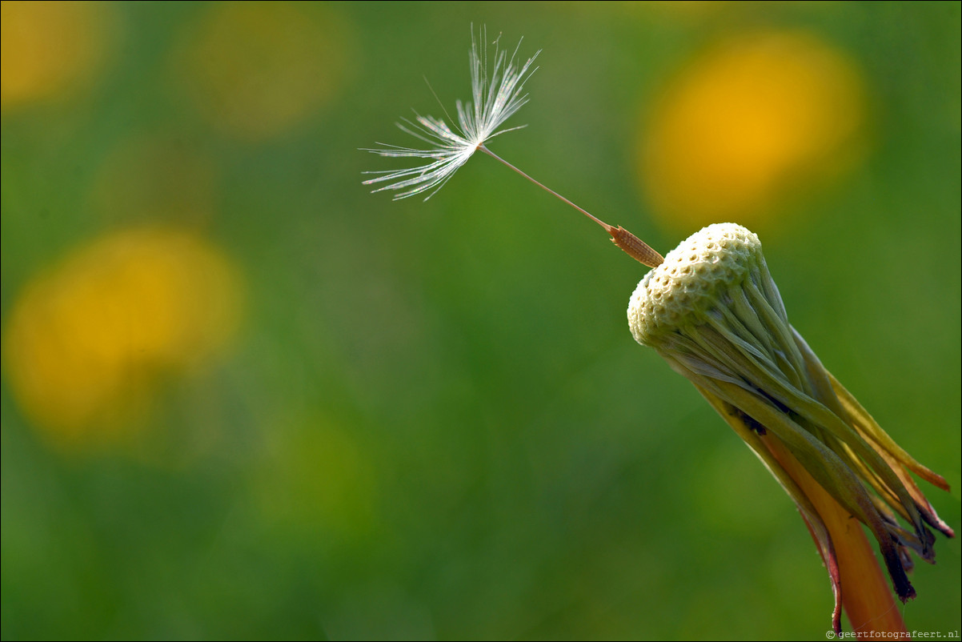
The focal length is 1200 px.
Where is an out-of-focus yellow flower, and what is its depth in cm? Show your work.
Location: (751, 128)
Opposite edges: (647, 191), (854, 66)
Apparent size = √((854 - 647)² + (191 - 66)²) = 242 px
Real size ≈ 3.4 cm
Depth = focal length · real size / apparent size = 1200 · 3.4 / 242 = 16.9 cm
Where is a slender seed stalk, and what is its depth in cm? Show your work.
Location: (615, 233)
Opposite edges: (477, 146), (660, 264)
Apparent size = √((660 - 477)² + (264 - 146)²) = 218 px
Real size ≈ 1.1 cm
Depth = focal length · real size / apparent size = 1200 · 1.1 / 218 = 6.1 cm
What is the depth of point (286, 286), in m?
0.188
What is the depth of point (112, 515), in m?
0.162
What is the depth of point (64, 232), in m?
0.187
